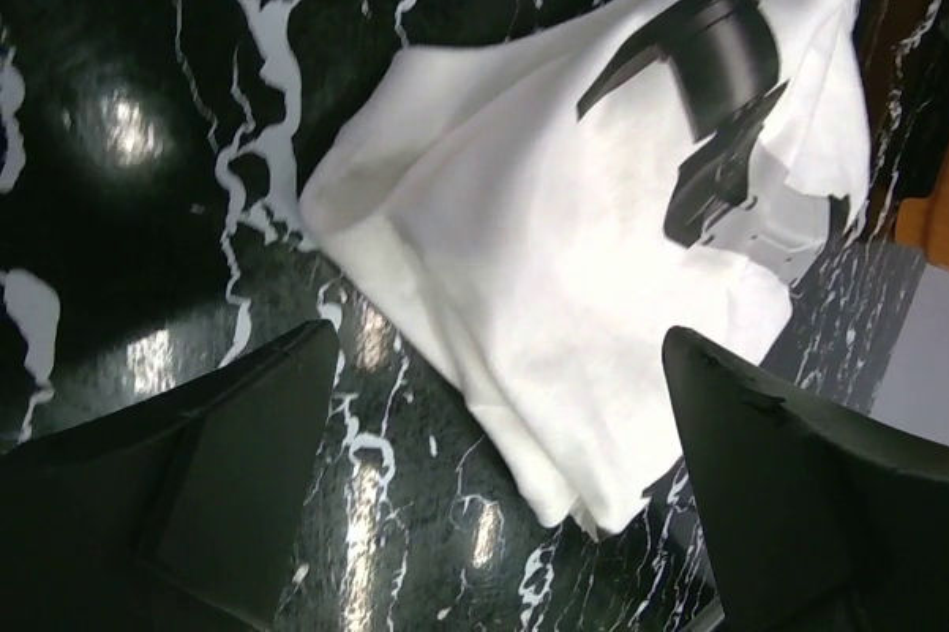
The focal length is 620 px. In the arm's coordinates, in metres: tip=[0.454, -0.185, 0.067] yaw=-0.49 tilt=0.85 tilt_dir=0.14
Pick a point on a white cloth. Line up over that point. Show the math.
White cloth: pixel (493, 217)
Where the gripper would land: (405, 283)
Offset right in the image ≈ 0.017 m
Offset up in the image ≈ 0.021 m
Image right, in the arm's axes = (cos(yaw), sin(yaw)) = (cos(-0.49), sin(-0.49)) = (0.882, -0.471)
Image up, in the arm's axes = (-sin(yaw), cos(yaw)) = (0.471, 0.882)
Move = offset right * image right + offset up * image up = 0.017 * (0.882, -0.471) + 0.021 * (0.471, 0.882) = (0.025, 0.011) m
New position = tip + move = (0.454, -0.185) + (0.025, 0.011) = (0.479, -0.174) m
Distance to move = sqrt(0.025^2 + 0.011^2) = 0.027 m
Lined up already (within 0.02 m)? 0.027 >= 0.02, so no
